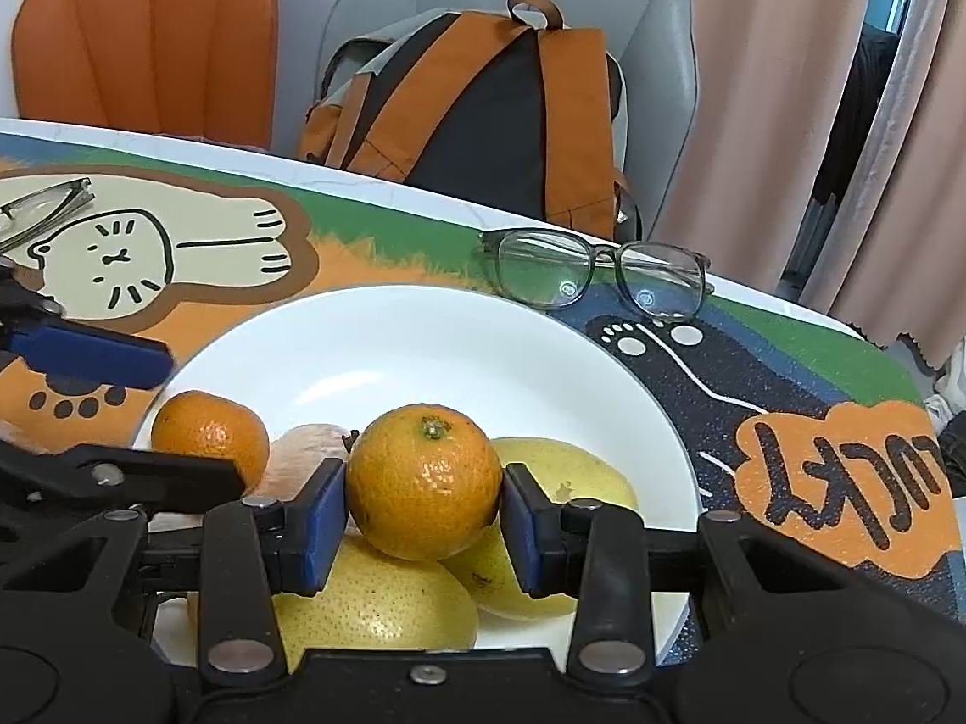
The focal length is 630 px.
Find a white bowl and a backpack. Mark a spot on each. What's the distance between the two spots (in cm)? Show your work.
White bowl: at (336, 357), depth ≈ 27.0 cm
Backpack: at (487, 108), depth ≈ 61.2 cm
Gap in the image plane ≈ 25.1 cm
Depth gap = 61.2 - 27.0 = 34.2 cm
Total distance = sqrt(gap in the image plane^2 + depth gap^2) = sqrt(25.1^2 + 34.2^2) = 42.4 cm
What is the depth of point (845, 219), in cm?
127.2
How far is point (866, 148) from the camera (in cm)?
117.6
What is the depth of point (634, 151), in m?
0.62
